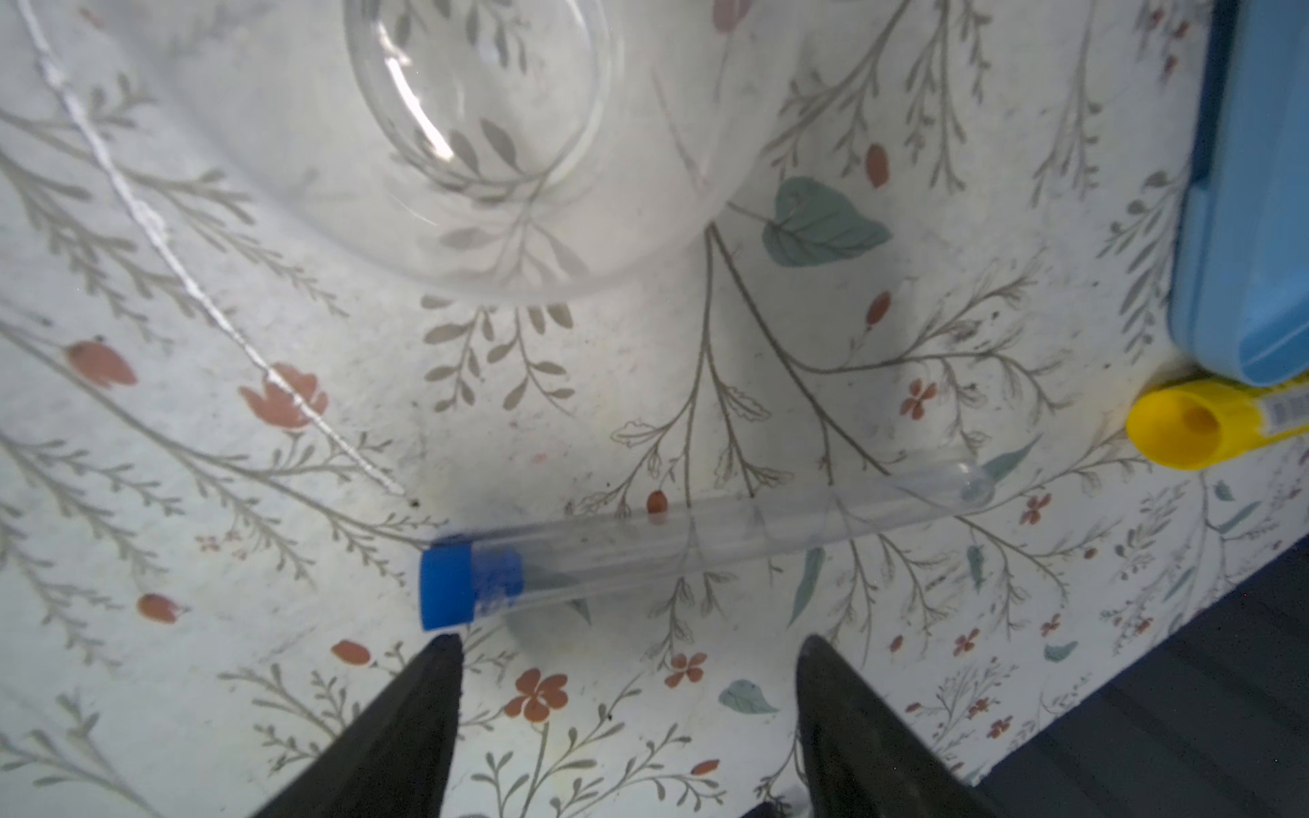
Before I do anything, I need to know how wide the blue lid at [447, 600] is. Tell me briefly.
Around 11 mm, I'd say.
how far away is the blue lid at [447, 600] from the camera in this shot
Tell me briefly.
Estimated at 95 mm.
